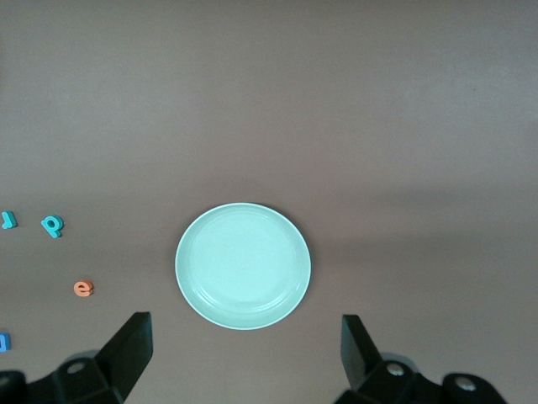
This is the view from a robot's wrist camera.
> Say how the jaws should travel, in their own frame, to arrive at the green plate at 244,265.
2.7 centimetres left, 7.3 centimetres down, 32.5 centimetres forward
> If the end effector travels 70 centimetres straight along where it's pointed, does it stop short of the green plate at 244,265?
no
